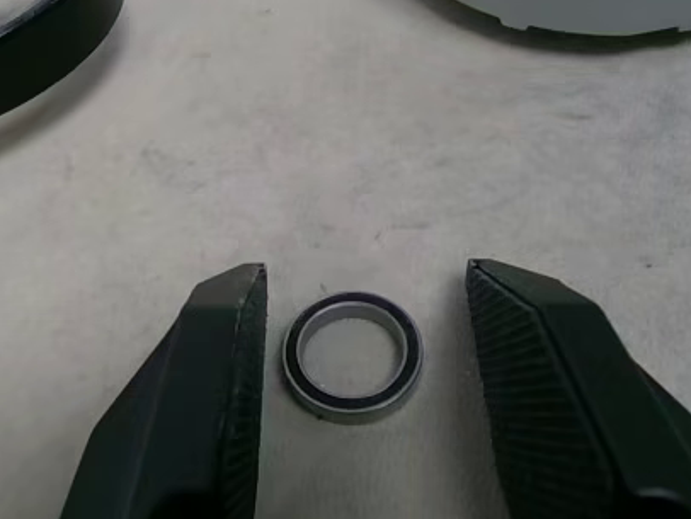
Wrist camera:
more distant: the point at (523, 12) or the point at (4, 497): The point at (523, 12).
the point at (407, 28) camera depth: 14.9 cm.
the point at (133, 68)-the point at (329, 490) closer to camera: The point at (329, 490).
the point at (407, 259) camera range: 11.0 cm.
